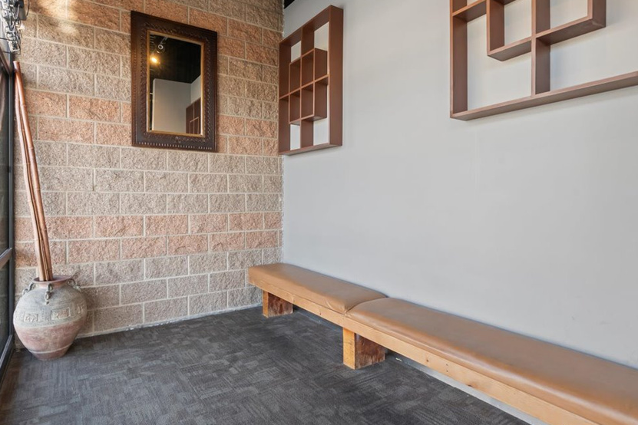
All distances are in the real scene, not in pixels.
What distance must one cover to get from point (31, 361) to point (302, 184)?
2.60 metres

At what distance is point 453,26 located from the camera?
7.29 ft

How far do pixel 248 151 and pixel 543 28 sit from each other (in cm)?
269

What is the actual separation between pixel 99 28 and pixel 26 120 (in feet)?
3.26

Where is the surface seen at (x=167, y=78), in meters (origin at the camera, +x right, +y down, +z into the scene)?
(-1.38, -1.22, 3.36)

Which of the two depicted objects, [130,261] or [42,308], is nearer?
[42,308]

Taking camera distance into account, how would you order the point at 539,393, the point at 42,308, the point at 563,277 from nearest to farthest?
the point at 539,393 < the point at 563,277 < the point at 42,308

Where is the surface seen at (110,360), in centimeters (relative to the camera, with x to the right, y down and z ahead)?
(-149, 105, 263)

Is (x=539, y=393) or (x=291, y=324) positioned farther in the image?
(x=291, y=324)

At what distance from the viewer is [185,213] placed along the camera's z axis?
348 centimetres

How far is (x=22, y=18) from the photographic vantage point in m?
2.42

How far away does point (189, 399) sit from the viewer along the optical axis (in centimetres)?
215

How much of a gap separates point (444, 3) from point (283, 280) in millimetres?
2279

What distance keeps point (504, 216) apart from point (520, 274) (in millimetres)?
305

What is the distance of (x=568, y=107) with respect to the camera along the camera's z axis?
72.2 inches

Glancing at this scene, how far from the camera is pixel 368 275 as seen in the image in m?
2.99

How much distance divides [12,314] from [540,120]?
375cm

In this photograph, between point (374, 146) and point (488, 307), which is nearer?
point (488, 307)

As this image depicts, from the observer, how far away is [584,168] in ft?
5.89

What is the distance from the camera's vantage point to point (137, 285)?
128 inches

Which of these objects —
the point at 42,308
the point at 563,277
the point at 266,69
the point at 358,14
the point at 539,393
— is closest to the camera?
the point at 539,393

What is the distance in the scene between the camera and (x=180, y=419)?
77.3 inches

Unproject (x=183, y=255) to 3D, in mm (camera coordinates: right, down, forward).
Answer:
(-1276, 404, 3481)
